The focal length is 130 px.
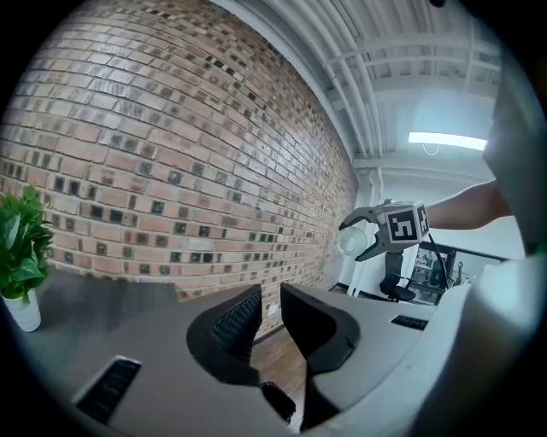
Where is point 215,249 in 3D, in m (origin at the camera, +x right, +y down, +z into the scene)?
(-0.259, 0.144, 0.550)

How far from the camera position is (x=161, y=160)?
1.134 ft

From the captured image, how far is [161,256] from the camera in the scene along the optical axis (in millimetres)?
387

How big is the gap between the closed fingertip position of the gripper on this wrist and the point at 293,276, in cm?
108.1

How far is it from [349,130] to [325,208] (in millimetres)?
1370

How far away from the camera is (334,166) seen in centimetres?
137.0

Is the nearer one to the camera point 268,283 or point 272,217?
point 272,217

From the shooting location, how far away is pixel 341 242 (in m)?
0.301

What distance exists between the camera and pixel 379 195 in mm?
2032

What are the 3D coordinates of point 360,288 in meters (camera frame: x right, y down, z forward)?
(1.707, 1.375, 2.062)

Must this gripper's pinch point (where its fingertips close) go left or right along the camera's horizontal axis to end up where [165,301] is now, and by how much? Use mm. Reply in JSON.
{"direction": "left", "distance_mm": 364}

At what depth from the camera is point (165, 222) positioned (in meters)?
0.390

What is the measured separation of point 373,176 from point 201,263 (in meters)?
2.736

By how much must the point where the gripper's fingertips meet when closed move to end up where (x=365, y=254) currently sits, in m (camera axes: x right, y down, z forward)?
(0.215, 0.036, 0.157)

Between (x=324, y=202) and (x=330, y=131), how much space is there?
2.657ft

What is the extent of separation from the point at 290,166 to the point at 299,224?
452 millimetres

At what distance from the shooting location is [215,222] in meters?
0.533

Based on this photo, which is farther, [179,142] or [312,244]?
[312,244]

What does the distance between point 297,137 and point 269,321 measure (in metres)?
1.479

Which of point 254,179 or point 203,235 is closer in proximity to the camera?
point 203,235

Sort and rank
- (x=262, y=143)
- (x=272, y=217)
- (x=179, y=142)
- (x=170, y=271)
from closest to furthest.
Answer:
1. (x=179, y=142)
2. (x=170, y=271)
3. (x=262, y=143)
4. (x=272, y=217)

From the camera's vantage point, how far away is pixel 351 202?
7.134 ft

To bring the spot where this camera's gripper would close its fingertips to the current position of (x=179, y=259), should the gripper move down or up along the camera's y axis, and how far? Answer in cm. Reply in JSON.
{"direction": "down", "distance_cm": 11.5}

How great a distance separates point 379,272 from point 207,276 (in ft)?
9.111

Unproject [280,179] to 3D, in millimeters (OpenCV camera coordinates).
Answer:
(48, -237, 775)

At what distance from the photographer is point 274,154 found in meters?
0.708

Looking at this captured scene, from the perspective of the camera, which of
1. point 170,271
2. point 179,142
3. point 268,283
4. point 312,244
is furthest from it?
point 312,244
